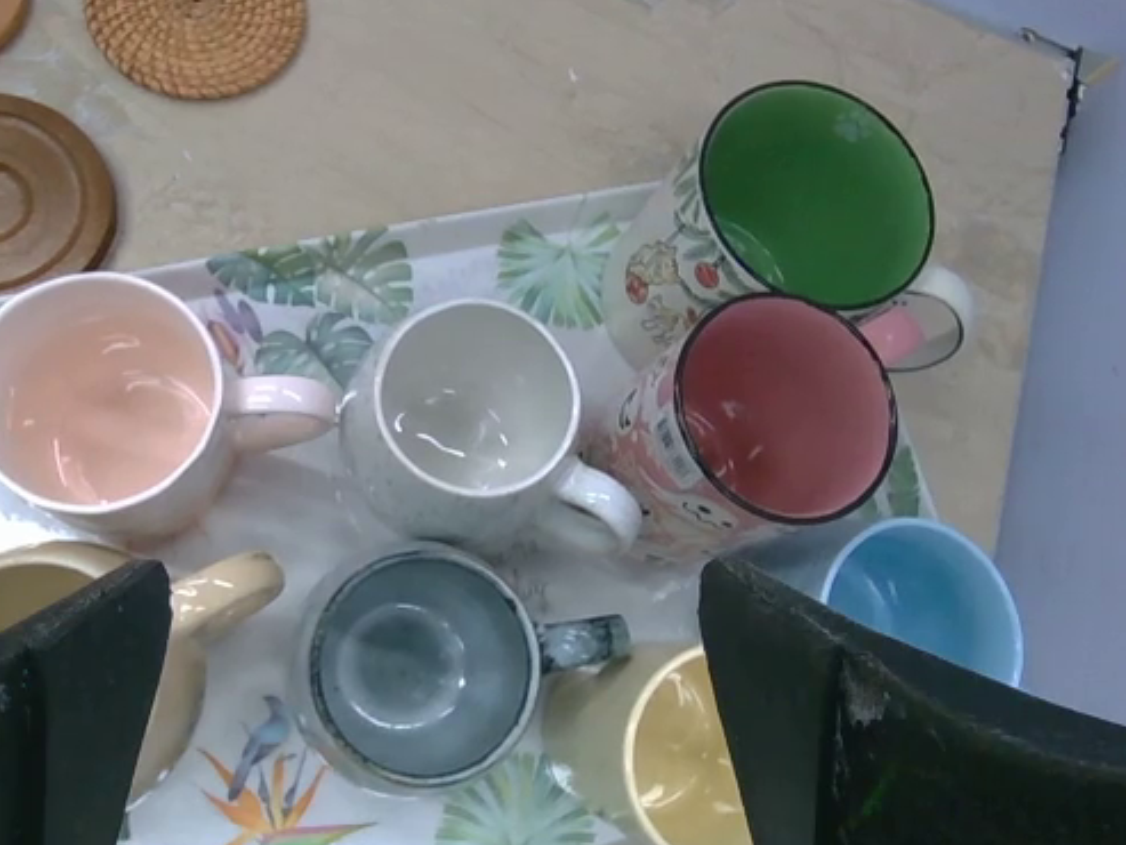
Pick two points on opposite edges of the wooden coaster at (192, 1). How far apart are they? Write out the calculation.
Real span ~ 10.7 cm
Edges: (85, 9), (304, 9)
Span in pixels = 304 - 85 = 219 px
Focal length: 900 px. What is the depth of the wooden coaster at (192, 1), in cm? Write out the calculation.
Distance = focal length * real span / span in pixels = 900 * 10.7 / 219 = 44.0 cm
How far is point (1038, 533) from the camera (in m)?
0.466
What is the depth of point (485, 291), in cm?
43.6
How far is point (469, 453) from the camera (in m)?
0.412
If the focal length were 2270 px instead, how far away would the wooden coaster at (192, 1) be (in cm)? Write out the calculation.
Distance = focal length * real span / span in pixels = 2270 * 10.7 / 219 = 110.9 cm
